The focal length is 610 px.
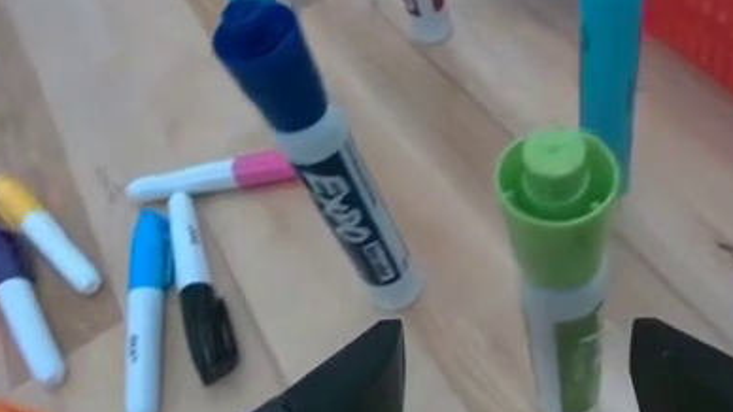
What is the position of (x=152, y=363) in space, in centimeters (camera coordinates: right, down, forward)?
(-7.3, 5.5, 22.4)

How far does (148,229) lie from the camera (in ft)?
0.838

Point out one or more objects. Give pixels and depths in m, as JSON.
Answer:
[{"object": "green-capped white-barrelled marker", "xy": [554, 280], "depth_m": 0.097}]

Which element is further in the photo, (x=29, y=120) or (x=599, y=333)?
(x=29, y=120)

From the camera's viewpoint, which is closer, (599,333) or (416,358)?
(599,333)

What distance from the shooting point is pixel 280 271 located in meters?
0.238

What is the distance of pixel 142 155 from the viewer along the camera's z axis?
0.299 metres

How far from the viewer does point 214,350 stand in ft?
0.715

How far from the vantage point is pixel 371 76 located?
0.286 meters

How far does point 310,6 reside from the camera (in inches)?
12.97

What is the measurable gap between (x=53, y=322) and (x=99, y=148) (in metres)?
0.091

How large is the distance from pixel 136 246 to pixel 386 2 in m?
0.165

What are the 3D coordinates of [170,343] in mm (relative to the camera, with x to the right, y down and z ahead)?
(-70, 50, 234)

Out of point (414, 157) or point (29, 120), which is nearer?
point (414, 157)

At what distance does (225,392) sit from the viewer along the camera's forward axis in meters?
0.216

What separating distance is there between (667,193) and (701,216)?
0.048 feet

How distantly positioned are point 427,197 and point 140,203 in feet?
0.419

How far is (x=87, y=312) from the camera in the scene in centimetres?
25.5
